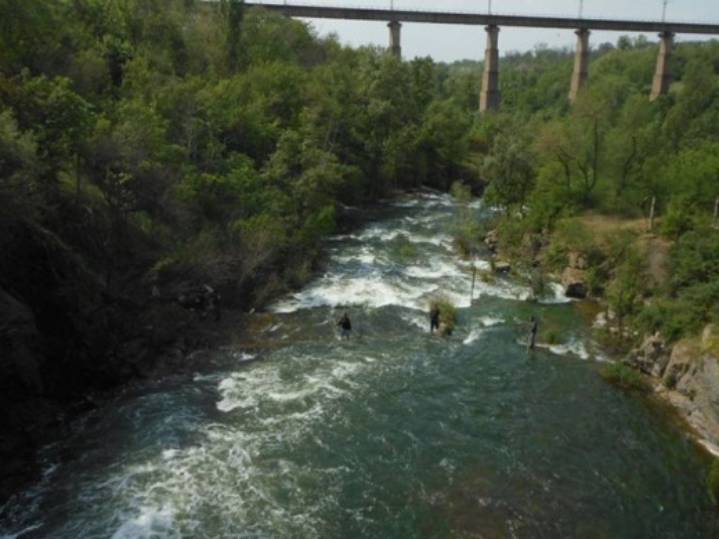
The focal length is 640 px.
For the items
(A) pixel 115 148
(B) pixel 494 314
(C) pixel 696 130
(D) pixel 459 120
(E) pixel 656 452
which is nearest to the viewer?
(E) pixel 656 452

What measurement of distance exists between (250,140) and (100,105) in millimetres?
13265

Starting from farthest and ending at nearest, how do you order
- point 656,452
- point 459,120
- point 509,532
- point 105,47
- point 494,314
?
point 459,120, point 105,47, point 494,314, point 656,452, point 509,532

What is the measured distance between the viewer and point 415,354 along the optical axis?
24898 millimetres

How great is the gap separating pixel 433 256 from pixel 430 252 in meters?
0.98

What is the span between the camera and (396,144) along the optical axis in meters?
56.0

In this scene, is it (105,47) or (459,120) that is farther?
(459,120)

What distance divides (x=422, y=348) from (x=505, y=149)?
2111cm

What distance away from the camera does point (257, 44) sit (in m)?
58.5

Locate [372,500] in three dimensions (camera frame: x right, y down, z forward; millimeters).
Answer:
(336, 5828, 16185)

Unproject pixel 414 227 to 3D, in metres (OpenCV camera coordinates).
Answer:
(3.94, -3.03, 46.18)

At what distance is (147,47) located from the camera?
1857 inches

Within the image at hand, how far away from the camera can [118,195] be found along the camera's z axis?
24.9 metres

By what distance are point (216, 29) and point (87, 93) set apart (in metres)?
24.8

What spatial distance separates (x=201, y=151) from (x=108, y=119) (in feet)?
27.8

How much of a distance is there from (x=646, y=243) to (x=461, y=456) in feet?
63.4

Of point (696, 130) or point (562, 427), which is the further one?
point (696, 130)

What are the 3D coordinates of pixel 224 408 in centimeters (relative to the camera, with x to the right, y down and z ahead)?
(-423, 437, 2039)

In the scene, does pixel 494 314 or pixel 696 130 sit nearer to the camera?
pixel 494 314

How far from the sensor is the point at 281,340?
2594 cm

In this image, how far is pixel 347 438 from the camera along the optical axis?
18800 millimetres

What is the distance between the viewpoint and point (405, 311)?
95.9ft

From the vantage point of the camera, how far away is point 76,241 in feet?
78.0
